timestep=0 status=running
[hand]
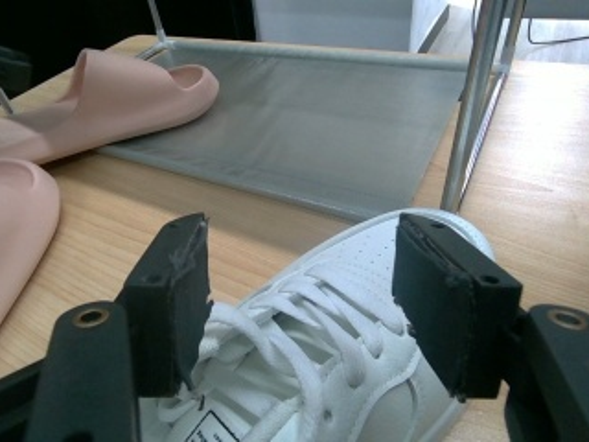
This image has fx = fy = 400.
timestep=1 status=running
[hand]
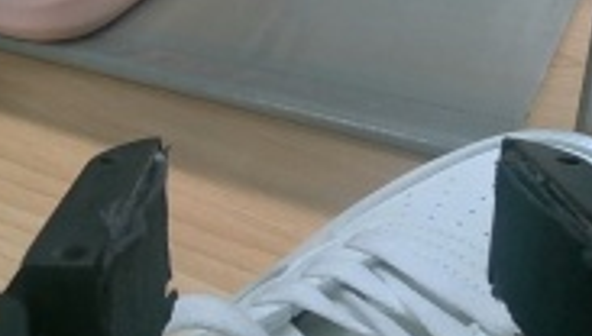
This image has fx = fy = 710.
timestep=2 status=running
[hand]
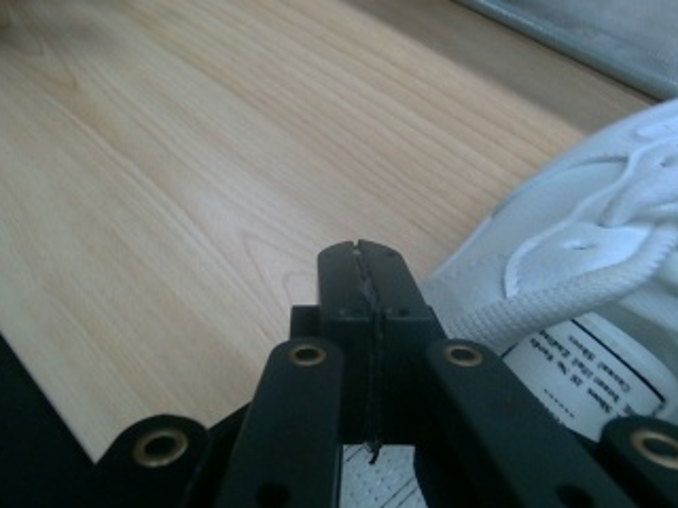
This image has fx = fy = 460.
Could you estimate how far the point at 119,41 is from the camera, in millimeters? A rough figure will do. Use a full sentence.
The depth of the point at 119,41 is 267 millimeters.
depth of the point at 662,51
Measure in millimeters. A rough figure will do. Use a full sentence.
The depth of the point at 662,51 is 262 millimeters.
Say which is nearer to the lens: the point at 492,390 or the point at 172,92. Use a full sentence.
Of the point at 492,390 and the point at 172,92, the camera is closer to the point at 492,390.
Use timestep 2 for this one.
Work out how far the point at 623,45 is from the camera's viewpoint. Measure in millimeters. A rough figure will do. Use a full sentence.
The point at 623,45 is at a depth of 264 millimeters.
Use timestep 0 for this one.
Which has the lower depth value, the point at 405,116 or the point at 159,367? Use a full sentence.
Between the point at 405,116 and the point at 159,367, the lens is nearest to the point at 159,367.
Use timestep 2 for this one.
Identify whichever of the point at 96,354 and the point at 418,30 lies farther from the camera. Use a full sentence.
Of the point at 96,354 and the point at 418,30, the one with the larger depth is the point at 418,30.
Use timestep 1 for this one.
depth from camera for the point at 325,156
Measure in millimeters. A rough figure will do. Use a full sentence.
The depth of the point at 325,156 is 303 millimeters.
